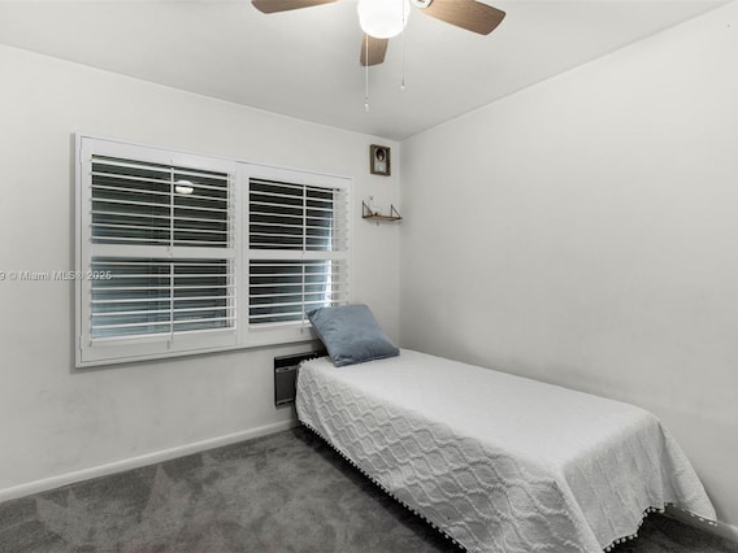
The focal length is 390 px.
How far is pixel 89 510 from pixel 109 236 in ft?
4.93

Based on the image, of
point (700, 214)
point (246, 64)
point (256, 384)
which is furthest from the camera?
point (256, 384)

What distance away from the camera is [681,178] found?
1.94 metres

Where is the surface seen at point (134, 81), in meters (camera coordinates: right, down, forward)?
(-1.48, -1.23, 2.42)

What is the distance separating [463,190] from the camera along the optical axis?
3055mm

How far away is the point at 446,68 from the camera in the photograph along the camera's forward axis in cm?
234

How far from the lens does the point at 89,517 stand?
195 cm

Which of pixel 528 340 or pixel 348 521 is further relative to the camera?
pixel 528 340

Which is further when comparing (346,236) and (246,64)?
(346,236)

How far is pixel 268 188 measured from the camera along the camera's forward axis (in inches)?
116

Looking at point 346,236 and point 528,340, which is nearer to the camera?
point 528,340

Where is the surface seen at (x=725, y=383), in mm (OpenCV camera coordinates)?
(1644, 495, 1838)

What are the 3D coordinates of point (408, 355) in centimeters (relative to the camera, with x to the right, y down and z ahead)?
(30, 61, 301)

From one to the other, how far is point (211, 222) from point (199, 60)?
1.00m

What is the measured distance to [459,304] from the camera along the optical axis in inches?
122

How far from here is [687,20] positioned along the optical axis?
1912 millimetres

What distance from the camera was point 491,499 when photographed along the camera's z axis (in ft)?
5.08

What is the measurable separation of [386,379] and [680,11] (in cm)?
238

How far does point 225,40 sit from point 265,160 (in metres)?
0.95

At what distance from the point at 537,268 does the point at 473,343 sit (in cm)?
76

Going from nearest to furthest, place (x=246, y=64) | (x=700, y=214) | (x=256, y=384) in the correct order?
(x=700, y=214) → (x=246, y=64) → (x=256, y=384)

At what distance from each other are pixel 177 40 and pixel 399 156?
2.09 metres

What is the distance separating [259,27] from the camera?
193 cm
